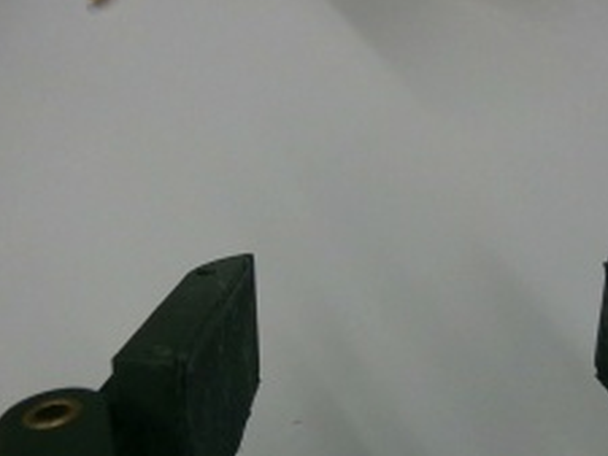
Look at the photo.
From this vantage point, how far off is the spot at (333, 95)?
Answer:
23.1 cm
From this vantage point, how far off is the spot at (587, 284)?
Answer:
18.2 cm
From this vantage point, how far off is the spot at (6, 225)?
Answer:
20.2 cm
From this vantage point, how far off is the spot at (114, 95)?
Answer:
23.3 cm
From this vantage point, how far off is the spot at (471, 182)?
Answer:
20.6 cm
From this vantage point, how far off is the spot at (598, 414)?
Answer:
15.8 cm
